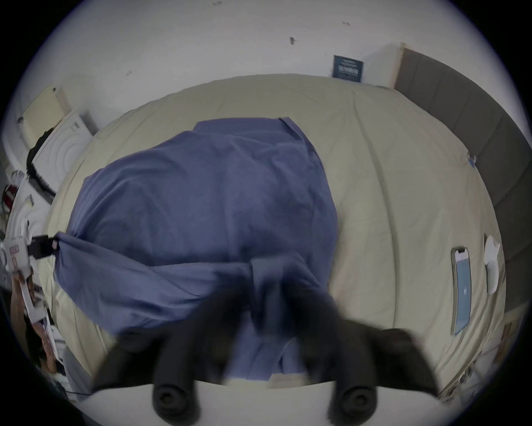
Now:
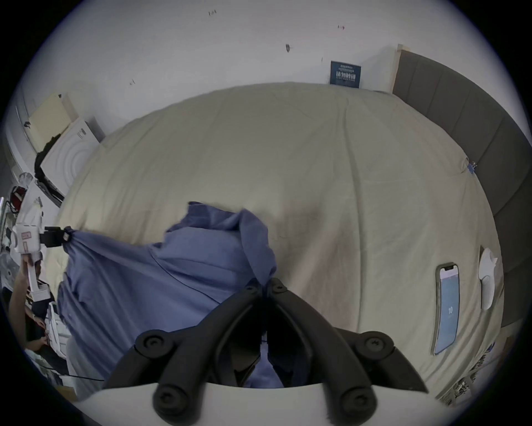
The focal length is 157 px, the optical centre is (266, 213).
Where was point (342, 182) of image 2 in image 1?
[364, 166]
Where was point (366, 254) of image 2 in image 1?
[396, 236]
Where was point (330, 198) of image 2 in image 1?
[356, 181]
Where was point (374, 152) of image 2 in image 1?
[387, 141]
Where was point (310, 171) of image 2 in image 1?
[332, 155]
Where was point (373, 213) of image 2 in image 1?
[396, 197]
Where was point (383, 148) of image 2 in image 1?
[394, 138]
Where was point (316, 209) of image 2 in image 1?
[344, 191]
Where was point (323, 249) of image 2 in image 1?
[357, 232]
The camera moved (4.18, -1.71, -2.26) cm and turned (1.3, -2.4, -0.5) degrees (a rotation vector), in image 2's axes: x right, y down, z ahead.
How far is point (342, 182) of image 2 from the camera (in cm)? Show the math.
Same point in image 1: (364, 166)
Lens distortion: too large to triangulate
Depth by eye ≈ 21.9 cm
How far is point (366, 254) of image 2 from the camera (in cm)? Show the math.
Same point in image 1: (396, 236)
Lens distortion: too large to triangulate
Depth by eye ≈ 16.5 cm
